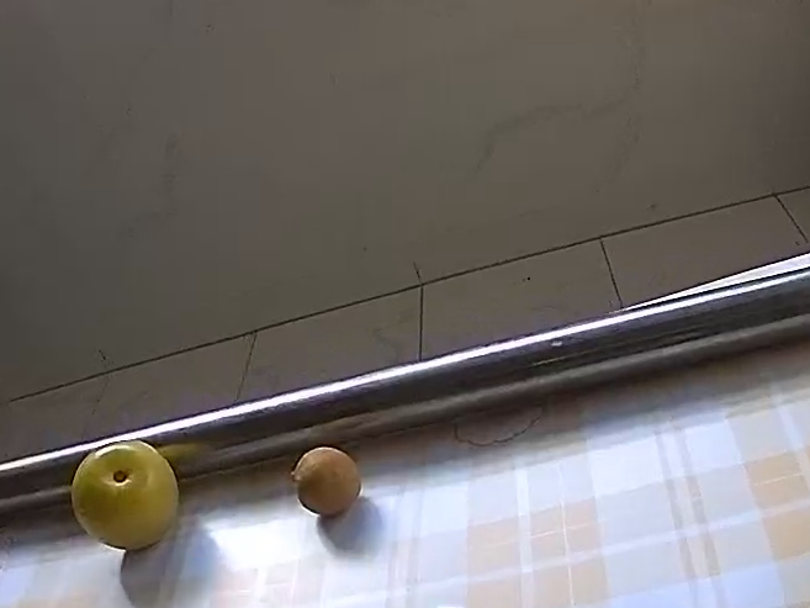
(1) If this camera image were flipped horizontally twice, which side of the green-yellow round fruit at column 126, row 495 would the small brown fruit at column 326, row 480 be on: left or right?
Solution: right
(2) Is the strip of image to the left of the green-yellow round fruit at column 126, row 495 wider than the strip to its right?
Solution: no
